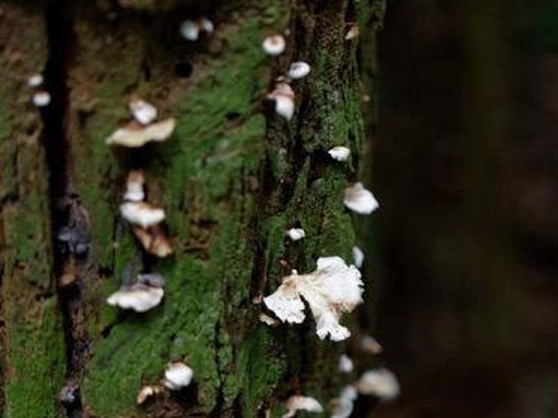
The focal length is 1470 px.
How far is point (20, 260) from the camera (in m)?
0.42
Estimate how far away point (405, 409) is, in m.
1.02
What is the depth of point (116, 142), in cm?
40.9
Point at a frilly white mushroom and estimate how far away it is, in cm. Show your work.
Pixel: (319, 296)
Edge pixels: (269, 308), (363, 286)
Span in the image = sqrt((363 - 269)**2 + (308 - 286)**2) = 97 px
True span ~ 2.9 cm
Distance from the camera = focal length * true span / span in the image = 1470 * 2.9 / 97 = 43.9 cm
